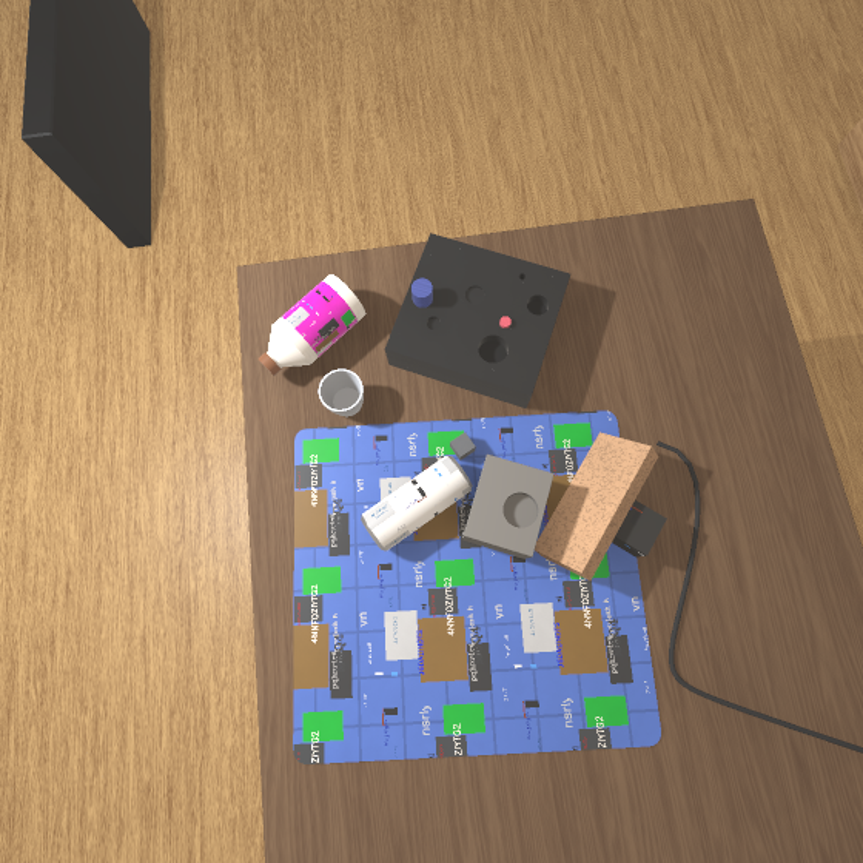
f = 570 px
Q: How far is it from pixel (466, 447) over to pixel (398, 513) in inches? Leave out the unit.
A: 4.8
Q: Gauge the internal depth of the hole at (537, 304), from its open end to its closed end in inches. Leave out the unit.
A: 0.6
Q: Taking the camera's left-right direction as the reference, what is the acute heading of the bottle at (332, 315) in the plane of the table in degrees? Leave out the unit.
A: 45
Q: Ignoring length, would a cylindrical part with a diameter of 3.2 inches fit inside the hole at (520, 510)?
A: No.
